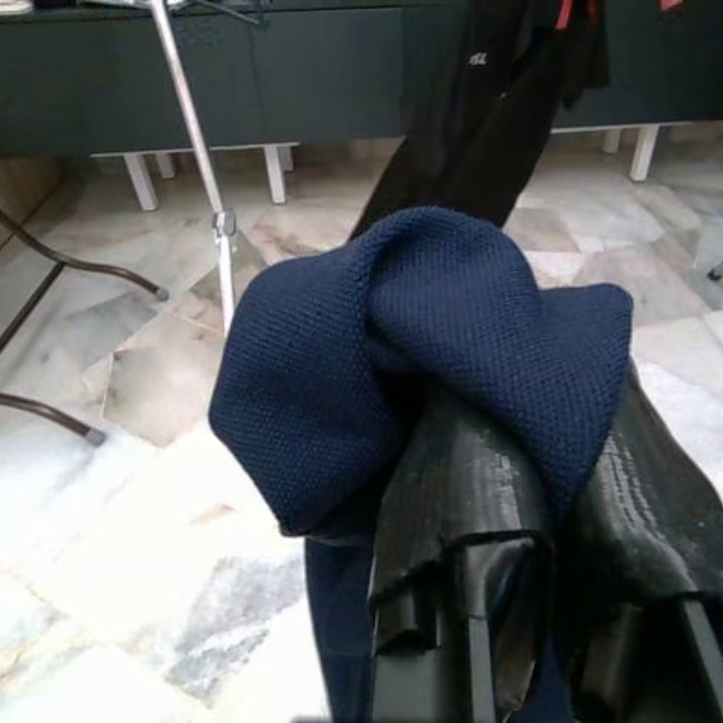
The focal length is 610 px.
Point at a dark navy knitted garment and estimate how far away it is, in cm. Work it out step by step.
Pixel: (433, 297)
Edges: (218, 381), (626, 353)
Span in the image = √((626 − 218)² + (381 − 353)²) = 409 px
True span ≈ 5.5 cm
Distance = focal length × true span / span in the image = 610 × 5.5 / 409 = 8.2 cm
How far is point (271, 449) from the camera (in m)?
0.084
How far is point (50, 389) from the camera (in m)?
1.219
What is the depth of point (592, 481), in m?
0.061
